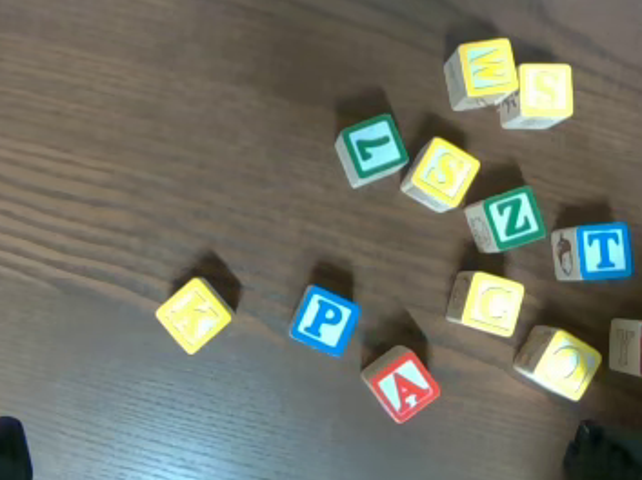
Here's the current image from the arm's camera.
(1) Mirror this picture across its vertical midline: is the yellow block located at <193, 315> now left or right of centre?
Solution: Right
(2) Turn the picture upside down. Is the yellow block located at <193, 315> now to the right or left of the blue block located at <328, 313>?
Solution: Right
